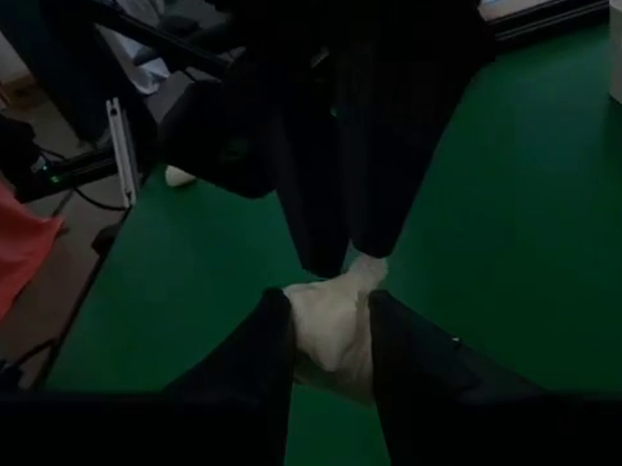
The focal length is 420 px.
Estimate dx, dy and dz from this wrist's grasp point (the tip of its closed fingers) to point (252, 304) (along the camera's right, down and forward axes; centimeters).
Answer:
(-5.4, 4.0, 23.7)

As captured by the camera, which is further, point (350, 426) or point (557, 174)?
point (557, 174)

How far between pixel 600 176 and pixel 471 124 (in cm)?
13.7

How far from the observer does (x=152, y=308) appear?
0.383 meters

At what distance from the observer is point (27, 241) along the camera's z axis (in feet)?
7.499

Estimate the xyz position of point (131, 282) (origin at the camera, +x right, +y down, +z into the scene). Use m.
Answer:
(-0.184, 0.051, 0.421)

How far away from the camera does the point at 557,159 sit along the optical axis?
1.179ft

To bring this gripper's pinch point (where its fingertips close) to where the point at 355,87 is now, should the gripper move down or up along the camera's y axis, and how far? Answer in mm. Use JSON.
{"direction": "up", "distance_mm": 56}

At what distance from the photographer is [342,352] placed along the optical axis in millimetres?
100

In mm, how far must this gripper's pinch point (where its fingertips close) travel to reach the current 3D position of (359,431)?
170

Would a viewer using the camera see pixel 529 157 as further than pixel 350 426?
Yes

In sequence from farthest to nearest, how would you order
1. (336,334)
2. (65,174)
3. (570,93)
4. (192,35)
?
(192,35) > (65,174) > (570,93) > (336,334)

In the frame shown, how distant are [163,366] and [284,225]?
0.167 metres

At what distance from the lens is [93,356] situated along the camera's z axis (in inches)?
14.19

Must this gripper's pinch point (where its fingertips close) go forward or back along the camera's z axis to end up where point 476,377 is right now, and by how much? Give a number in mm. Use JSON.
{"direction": "back", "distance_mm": 46}

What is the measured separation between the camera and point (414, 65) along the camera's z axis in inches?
4.20

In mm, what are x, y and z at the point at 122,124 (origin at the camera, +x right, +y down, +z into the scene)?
(-258, -148, 563)

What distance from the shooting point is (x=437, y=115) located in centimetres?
10.8

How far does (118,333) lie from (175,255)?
96mm

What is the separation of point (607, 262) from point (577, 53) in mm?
298

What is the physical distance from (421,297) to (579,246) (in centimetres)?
11.0

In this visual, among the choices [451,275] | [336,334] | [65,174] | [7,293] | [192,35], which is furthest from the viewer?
[7,293]

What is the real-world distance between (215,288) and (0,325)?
226.0 centimetres

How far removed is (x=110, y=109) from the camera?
56.1 cm

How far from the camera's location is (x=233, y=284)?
372 millimetres

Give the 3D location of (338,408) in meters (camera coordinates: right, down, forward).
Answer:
(0.017, 0.109, 0.261)

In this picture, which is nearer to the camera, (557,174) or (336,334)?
(336,334)
